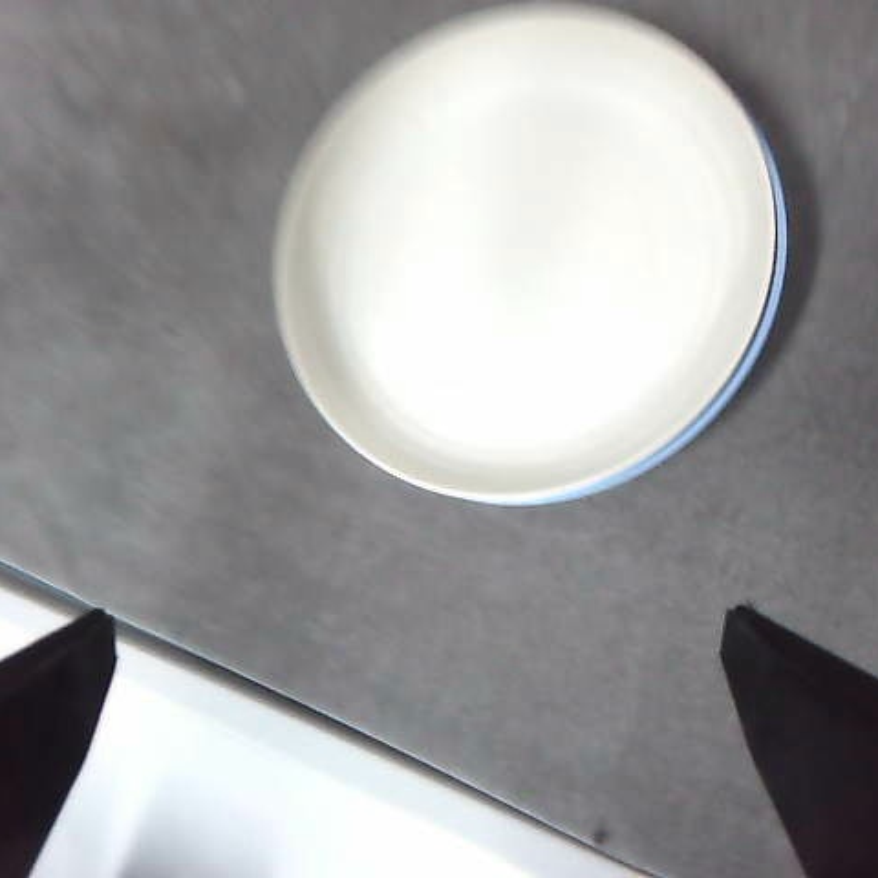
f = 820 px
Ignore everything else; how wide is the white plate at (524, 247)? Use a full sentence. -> The white plate at (524, 247) measures 0.211 m across.
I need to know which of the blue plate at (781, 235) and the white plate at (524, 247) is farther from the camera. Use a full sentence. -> Out of the blue plate at (781, 235) and the white plate at (524, 247), the one further from the camera is the white plate.
